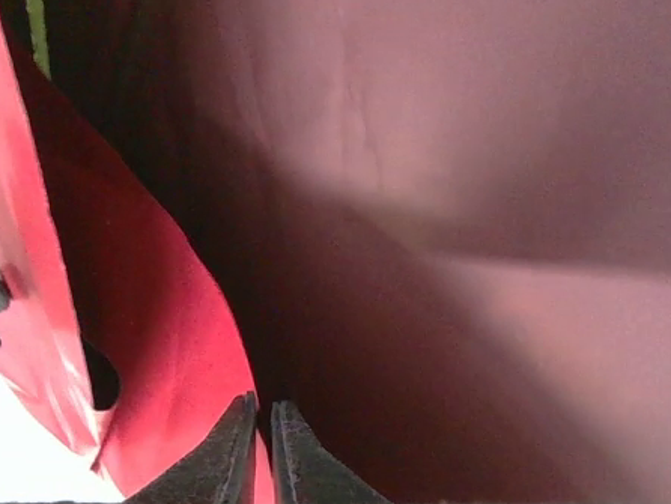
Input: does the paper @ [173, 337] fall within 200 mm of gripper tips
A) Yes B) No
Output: A
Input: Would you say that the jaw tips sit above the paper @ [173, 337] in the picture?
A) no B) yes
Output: A
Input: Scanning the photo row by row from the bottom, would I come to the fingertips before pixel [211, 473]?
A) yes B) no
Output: B
